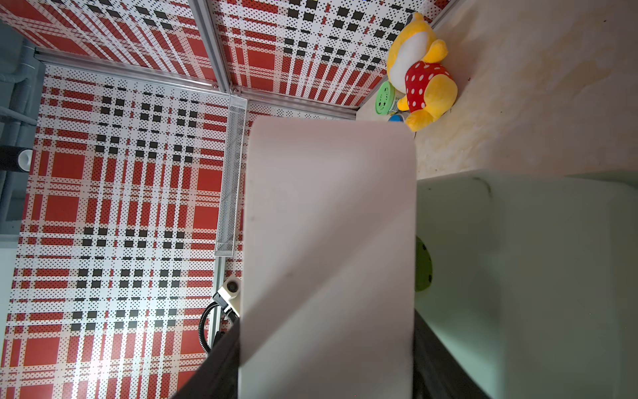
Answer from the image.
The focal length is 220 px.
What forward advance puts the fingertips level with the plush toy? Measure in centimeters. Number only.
35.4
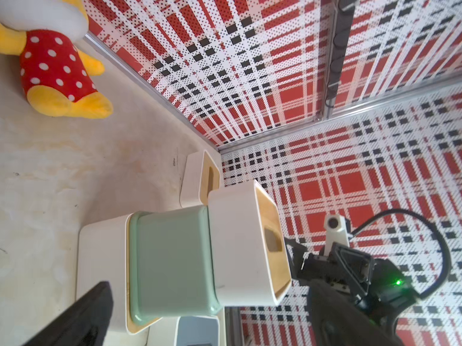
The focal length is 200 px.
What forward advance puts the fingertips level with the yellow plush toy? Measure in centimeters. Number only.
22.9
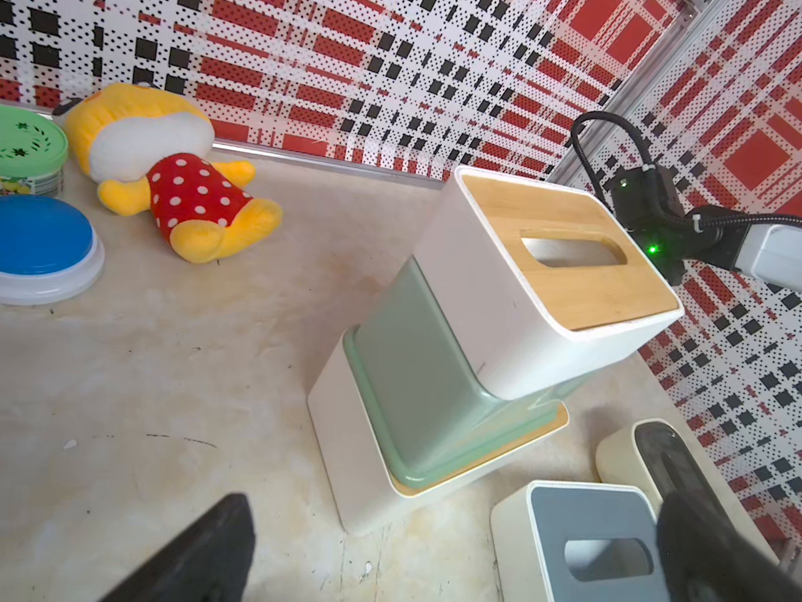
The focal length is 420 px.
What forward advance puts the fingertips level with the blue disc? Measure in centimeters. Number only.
23.3
